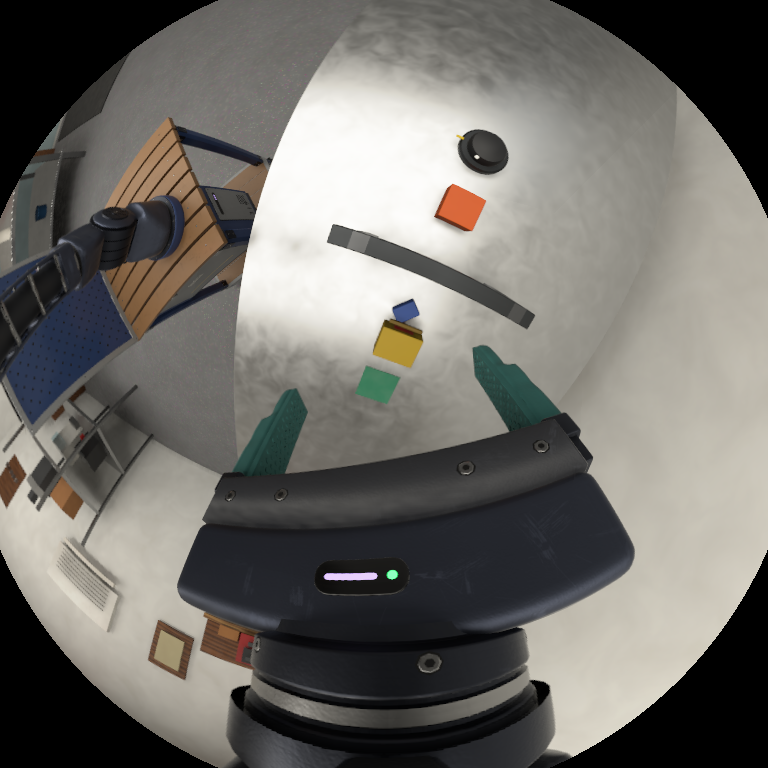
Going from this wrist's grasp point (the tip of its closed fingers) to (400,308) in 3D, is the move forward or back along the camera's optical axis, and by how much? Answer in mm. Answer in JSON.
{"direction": "forward", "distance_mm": 348}

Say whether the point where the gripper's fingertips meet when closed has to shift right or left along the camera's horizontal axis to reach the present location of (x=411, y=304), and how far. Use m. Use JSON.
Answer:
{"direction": "right", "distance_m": 0.056}

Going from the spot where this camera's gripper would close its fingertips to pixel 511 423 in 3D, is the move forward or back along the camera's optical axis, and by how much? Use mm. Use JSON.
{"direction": "back", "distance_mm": 54}

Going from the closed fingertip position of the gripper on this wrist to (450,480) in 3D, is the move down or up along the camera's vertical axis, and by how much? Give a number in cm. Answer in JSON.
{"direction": "down", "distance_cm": 2.4}

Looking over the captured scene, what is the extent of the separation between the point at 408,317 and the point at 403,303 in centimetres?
3.2

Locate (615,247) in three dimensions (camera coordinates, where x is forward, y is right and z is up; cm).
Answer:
(37.9, 59.1, 34.8)

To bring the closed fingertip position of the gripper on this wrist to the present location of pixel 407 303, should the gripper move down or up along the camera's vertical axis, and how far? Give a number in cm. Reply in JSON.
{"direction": "up", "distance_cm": 16.3}

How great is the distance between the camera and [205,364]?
1.69 meters

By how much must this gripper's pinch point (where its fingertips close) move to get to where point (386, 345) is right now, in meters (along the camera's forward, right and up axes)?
(0.372, 0.005, 0.079)

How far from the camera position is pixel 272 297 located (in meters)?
0.52

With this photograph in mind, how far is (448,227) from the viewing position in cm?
42.5

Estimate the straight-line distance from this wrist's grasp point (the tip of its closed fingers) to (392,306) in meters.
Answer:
0.41

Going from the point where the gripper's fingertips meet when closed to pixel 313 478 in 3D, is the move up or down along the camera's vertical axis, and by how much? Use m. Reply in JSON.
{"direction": "down", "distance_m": 0.028}

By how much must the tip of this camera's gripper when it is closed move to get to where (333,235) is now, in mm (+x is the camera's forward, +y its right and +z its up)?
(158, -72, 209)

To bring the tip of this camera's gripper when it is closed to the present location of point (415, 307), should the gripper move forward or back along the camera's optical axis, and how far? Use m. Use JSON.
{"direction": "forward", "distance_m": 0.345}

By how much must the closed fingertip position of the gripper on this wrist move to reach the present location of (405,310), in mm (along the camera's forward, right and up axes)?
(350, 44, 150)

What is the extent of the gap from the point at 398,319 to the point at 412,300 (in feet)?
0.16

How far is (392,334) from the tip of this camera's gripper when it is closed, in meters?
0.37

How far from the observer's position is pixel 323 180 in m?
0.38

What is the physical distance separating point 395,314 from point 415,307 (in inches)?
1.73
